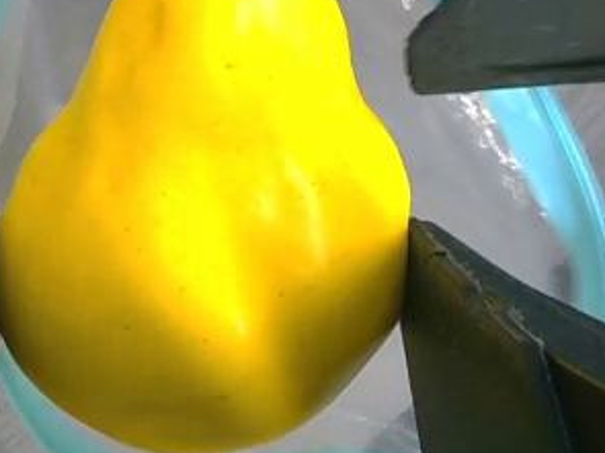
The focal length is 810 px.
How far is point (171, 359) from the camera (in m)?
0.114
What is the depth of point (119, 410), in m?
0.119
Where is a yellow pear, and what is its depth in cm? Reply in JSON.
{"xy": [204, 230], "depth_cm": 11.5}
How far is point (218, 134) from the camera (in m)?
0.116
